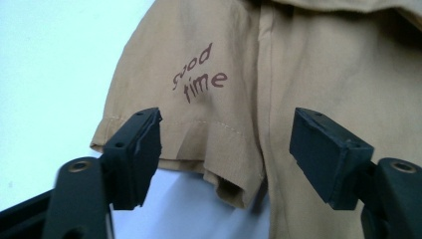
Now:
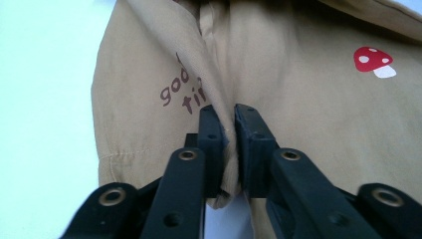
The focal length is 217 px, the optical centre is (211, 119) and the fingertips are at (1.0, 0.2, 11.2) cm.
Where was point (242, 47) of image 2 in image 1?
[302, 50]
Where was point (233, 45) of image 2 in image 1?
[292, 47]
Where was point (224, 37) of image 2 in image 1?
[283, 37]
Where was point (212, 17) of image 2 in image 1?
[272, 16]
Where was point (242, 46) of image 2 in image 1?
[303, 49]
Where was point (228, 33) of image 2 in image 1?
[288, 34]
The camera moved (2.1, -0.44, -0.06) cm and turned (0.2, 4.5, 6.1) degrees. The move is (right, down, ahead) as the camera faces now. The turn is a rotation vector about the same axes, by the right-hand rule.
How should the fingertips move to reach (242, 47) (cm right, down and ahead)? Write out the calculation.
In image 1: (302, 50)
Lens distortion: small
Corrected for the turn = (302, 50) rotated by (-0.2, -4.5, -6.1) degrees = (275, 45)
Disparity in x = 275 - 242 = 33 px
Pixels from centre = 275 - 211 = 64 px
Depth = (focal length * move right - pixels from centre * move ahead) / disparity = (217 * 2.1 - 64 * (-0.06)) / 33 = (455.7 - (-3.84)) / 33 = 459.54 / 33 = 13.9 cm
Right of the camera = (x - centre x) * depth / focal length = (242 - 211) * 13.9 / 217 = 2.0 cm
Down from the camera = (y - centre y) * depth / focal length = (47 - 119) * 13.9 / 217 = -4.6 cm
From the fingertips = (right, down, depth) - fingertips = (2.0, -4.6, 13.9) - (1.0, 0.2, 11.2) = (1.0, -4.8, 2.7) cm
If I closed now, would that point be between the fingertips? no
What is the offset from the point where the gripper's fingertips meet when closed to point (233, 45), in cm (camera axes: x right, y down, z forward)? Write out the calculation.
In image 1: (292, 47)
Lens distortion: small
Corrected for the turn = (292, 47) rotated by (-0.2, -4.5, -6.1) degrees = (265, 42)
Disparity in x = 265 - 233 = 32 px
Pixels from centre = 265 - 211 = 54 px
Depth = (focal length * move right - pixels from centre * move ahead) / disparity = (217 * 2.1 - 54 * (-0.06)) / 32 = (455.7 - (-3.24)) / 32 = 458.94 / 32 = 14.3 cm
Right of the camera = (x - centre x) * depth / focal length = (233 - 211) * 14.3 / 217 = 1.4 cm
Down from the camera = (y - centre y) * depth / focal length = (45 - 119) * 14.3 / 217 = -4.9 cm
From the fingertips = (right, down, depth) - fingertips = (1.4, -4.9, 14.3) - (1.0, 0.2, 11.2) = (0.4, -5.1, 3.1) cm
If I closed now, would that point be between the fingertips? no
